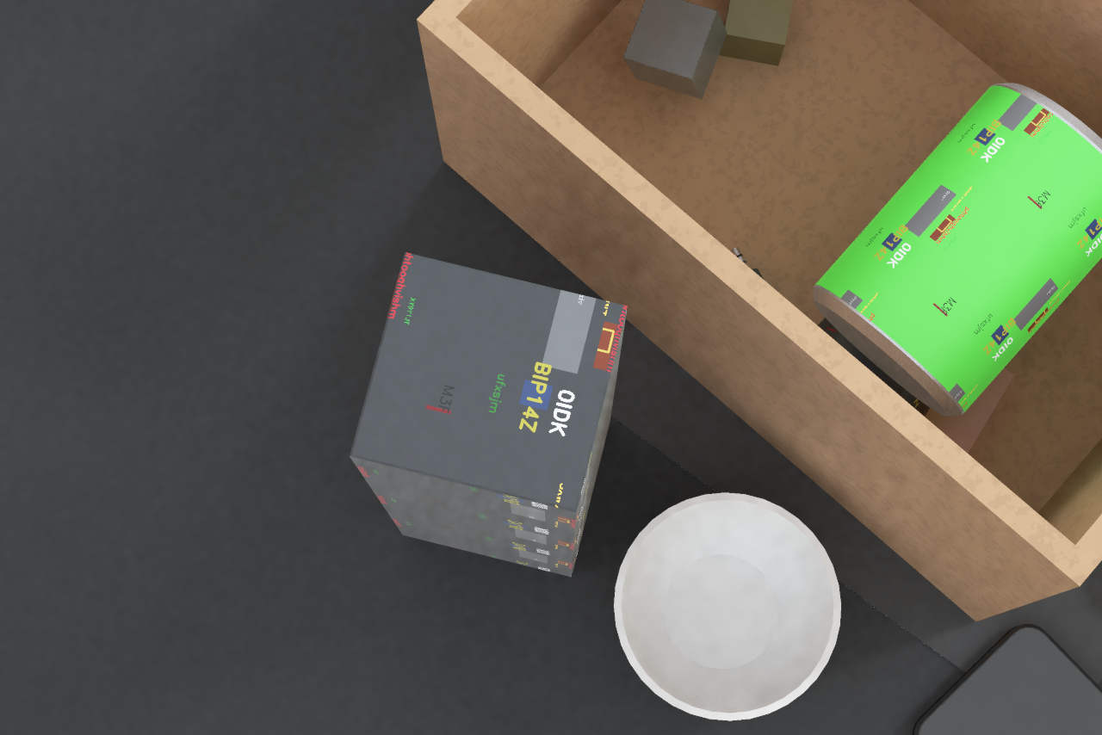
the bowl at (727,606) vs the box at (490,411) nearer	The box.
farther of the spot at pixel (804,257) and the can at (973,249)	The spot at pixel (804,257).
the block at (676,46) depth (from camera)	829 mm.
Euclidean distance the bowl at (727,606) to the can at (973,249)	195 mm.
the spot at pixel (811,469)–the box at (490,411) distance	241 mm.
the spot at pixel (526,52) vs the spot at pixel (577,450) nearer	The spot at pixel (577,450).
